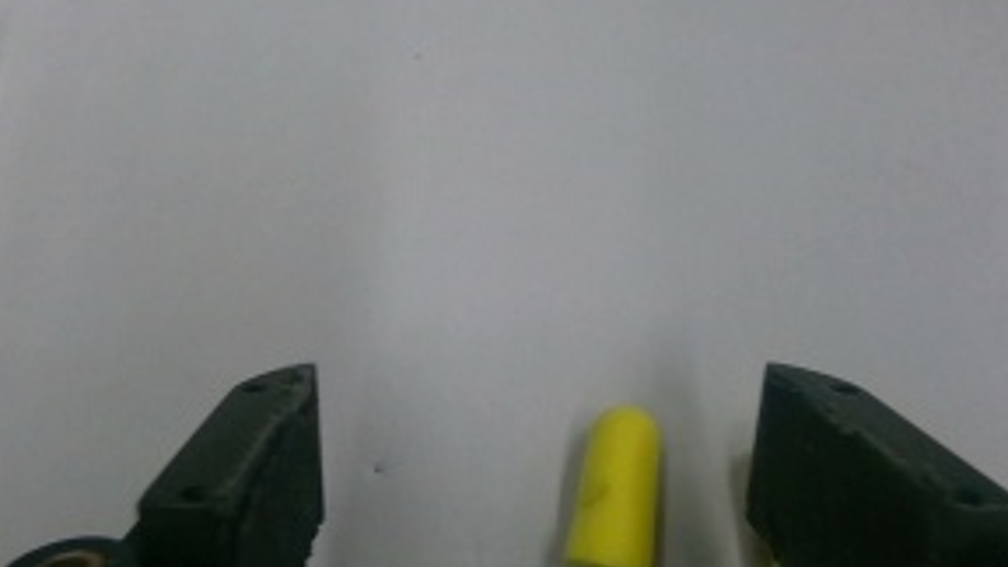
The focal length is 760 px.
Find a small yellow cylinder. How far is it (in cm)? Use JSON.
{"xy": [614, 526], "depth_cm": 10.7}
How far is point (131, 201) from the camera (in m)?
0.132
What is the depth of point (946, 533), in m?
0.066
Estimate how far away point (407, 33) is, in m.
0.143
